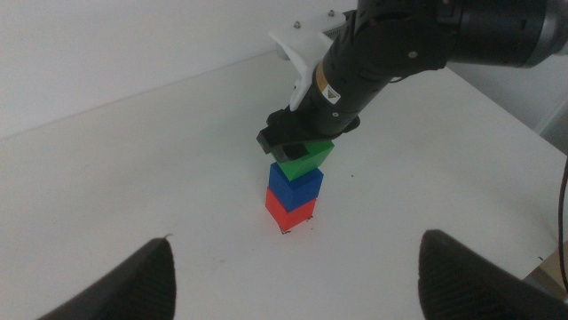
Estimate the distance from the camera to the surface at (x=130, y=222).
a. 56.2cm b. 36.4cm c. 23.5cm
a.

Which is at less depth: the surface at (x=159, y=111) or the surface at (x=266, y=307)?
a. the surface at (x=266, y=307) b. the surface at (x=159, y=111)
a.

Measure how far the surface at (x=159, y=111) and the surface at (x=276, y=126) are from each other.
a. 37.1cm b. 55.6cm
a.

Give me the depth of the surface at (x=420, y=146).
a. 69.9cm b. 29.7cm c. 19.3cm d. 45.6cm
a.

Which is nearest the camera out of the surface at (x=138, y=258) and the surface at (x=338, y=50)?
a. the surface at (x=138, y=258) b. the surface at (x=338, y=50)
a.

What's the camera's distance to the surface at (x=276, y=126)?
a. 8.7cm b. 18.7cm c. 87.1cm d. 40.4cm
d.

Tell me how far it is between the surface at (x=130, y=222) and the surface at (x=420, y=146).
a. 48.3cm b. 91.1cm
a.

